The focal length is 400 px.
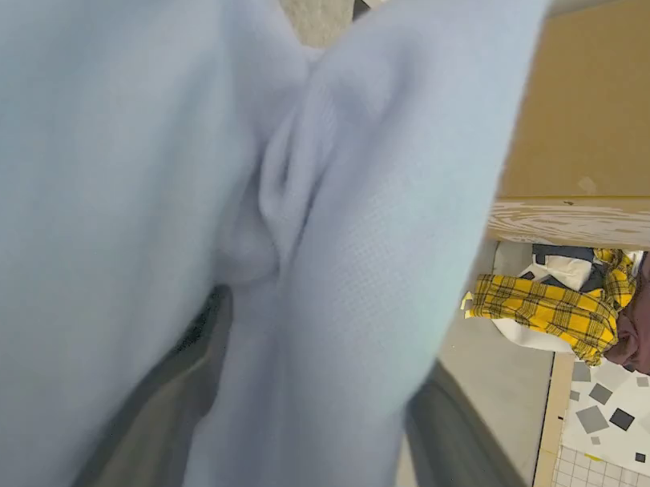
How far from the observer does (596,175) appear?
46.1 cm

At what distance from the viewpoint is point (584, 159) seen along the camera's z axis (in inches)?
18.56

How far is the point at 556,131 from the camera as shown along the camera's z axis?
0.50m

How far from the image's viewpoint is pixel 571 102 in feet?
1.61

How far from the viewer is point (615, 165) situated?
447 millimetres

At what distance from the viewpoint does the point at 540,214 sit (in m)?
0.59

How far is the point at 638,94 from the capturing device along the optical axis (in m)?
0.44

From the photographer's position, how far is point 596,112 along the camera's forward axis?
470mm

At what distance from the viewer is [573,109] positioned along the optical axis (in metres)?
0.49
